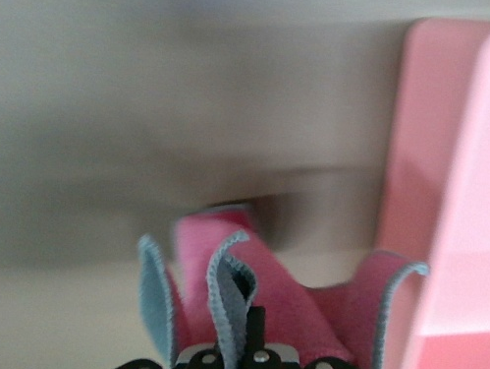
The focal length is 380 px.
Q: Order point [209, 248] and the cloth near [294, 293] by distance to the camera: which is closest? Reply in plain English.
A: I'd say the cloth near [294, 293].
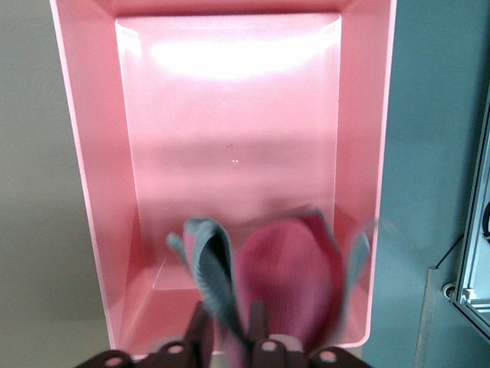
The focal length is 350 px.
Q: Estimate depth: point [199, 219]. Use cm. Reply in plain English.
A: Around 38.6 cm.
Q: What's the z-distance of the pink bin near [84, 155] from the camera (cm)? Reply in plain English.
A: The camera is 27.5 cm from the pink bin near [84, 155].
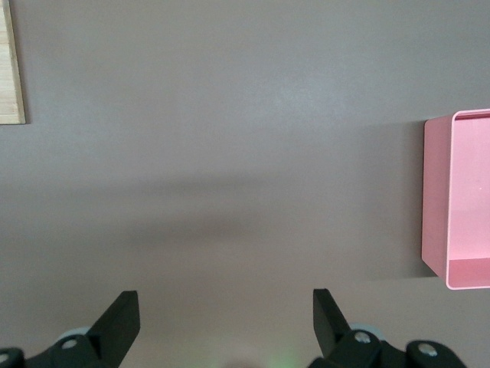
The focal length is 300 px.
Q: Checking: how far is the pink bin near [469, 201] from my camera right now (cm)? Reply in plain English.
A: Its depth is about 60.9 cm.
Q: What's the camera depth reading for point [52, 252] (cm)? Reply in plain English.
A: It's about 65.9 cm away.
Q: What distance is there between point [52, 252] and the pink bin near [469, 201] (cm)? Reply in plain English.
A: Roughly 90.6 cm.
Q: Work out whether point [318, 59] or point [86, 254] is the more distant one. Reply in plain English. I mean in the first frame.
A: The farther one is point [86, 254].
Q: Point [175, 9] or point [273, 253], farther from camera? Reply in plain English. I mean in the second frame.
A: Farther: point [175, 9]
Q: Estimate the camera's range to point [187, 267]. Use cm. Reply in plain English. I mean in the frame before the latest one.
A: 40.1 cm or so.
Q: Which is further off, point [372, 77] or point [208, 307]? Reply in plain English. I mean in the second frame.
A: It's point [372, 77].
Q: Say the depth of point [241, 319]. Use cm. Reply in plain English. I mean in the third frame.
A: About 67.2 cm from the camera.
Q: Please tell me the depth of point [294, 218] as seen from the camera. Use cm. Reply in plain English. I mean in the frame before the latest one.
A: That's 38.6 cm.
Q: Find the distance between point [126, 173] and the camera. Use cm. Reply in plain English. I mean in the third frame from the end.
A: I'd estimate 28.6 cm.
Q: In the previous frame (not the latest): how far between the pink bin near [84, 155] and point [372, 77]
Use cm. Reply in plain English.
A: roughly 24.3 cm
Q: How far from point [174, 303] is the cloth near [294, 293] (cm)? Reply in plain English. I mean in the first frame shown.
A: They're about 5.1 cm apart.
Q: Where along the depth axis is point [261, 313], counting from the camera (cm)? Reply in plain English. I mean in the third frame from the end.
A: Around 15.2 cm.
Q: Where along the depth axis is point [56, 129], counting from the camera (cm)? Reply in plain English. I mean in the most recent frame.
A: Maybe 61.4 cm.
